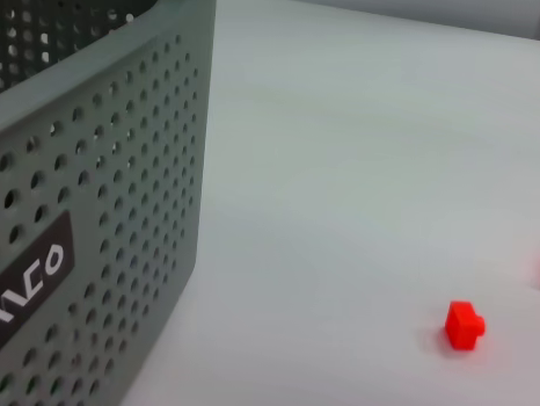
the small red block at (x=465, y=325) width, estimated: 0.02 metres.
